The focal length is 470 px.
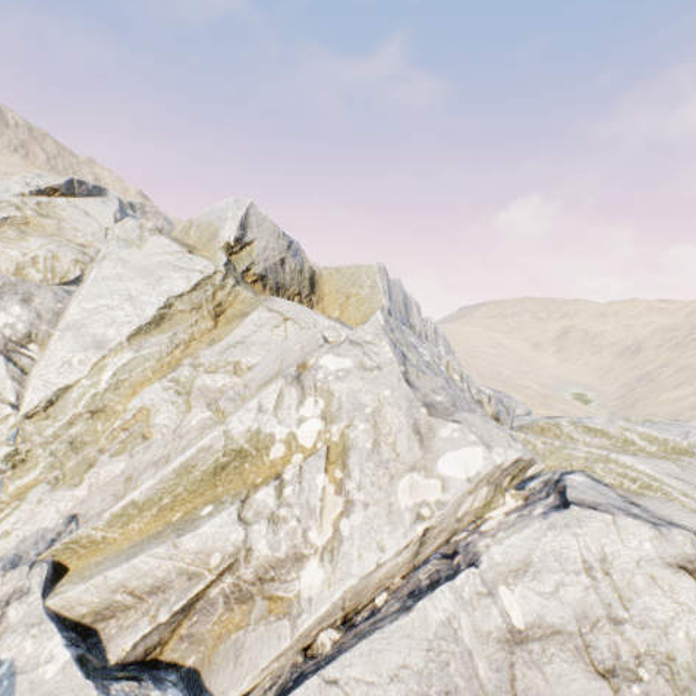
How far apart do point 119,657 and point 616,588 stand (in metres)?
6.65

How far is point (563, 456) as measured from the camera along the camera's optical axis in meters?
14.7

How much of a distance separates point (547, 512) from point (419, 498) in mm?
1737

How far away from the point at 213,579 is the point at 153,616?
1.00 m

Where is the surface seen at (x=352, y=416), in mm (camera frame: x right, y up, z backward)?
(52, -1223, -8467)

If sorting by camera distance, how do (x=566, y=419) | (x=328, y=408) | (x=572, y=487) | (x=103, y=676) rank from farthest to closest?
(x=566, y=419)
(x=328, y=408)
(x=572, y=487)
(x=103, y=676)

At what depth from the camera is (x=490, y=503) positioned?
8483mm

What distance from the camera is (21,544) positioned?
9603 mm

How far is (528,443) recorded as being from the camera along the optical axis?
16.2m

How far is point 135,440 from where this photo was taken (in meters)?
12.5

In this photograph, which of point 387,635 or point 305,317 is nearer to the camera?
point 387,635

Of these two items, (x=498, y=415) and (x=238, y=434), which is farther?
(x=498, y=415)

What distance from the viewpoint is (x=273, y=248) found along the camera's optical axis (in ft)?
61.1

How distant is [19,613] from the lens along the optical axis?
23.5ft

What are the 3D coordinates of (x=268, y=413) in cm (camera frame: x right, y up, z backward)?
(-148, -120, -858)

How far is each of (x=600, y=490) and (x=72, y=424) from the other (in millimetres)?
12876

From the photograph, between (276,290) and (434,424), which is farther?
(276,290)

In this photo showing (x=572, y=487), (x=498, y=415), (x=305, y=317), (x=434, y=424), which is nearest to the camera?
(x=572, y=487)

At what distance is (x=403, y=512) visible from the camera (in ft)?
22.9

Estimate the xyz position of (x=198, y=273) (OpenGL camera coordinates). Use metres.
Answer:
(-5.21, 2.60, -15.84)

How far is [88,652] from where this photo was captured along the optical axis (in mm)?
6620

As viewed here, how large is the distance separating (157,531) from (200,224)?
44.9 ft

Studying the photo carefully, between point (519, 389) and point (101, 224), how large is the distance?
59.6 meters
